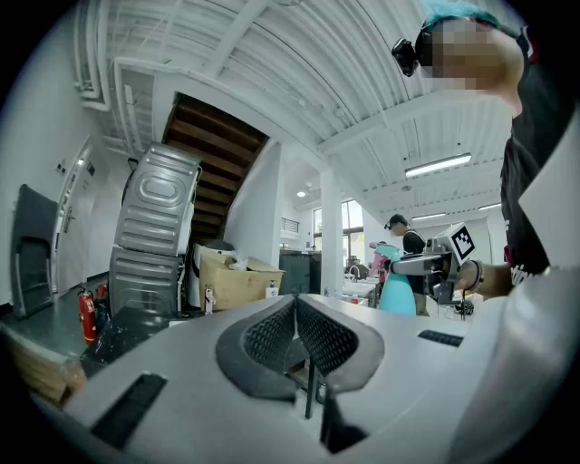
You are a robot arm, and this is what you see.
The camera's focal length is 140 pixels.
| viewer distance to point (350, 129) (centimeters) | 153 |
| point (346, 205) depth (centimeters) | 535 |
| sensor-to-point (208, 307) distance (centimeters) | 66 |
| depth of point (324, 266) (centimeters) | 187 |
| estimated depth of point (303, 233) (centimeters) | 511 |
| point (336, 259) distance to camera (centimeters) | 176 |
